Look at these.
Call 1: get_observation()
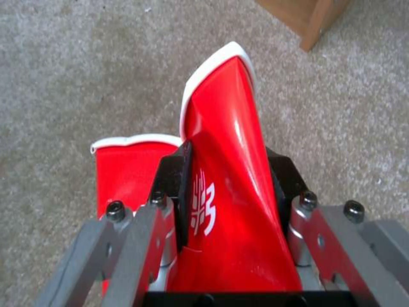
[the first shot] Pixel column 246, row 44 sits 28 centimetres from the camera.
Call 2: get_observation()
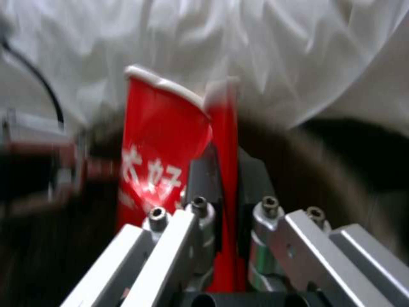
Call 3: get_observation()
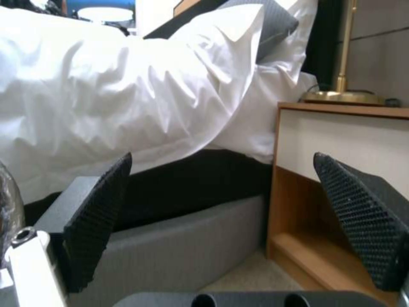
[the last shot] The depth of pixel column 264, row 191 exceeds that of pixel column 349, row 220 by 68 centimetres.
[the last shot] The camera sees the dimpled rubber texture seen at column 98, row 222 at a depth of 9 centimetres.
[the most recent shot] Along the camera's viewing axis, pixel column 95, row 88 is 37 centimetres out.
